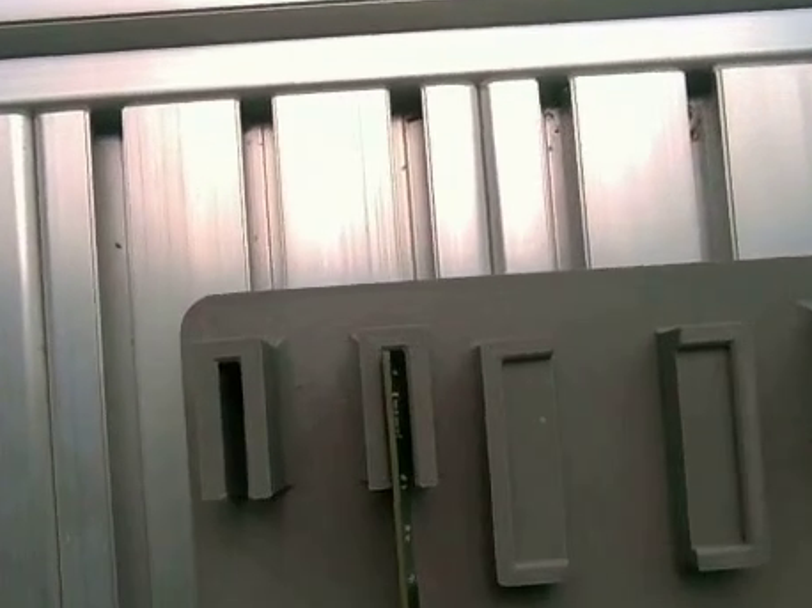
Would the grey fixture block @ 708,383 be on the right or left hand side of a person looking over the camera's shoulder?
right
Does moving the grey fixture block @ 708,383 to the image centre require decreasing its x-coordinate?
yes
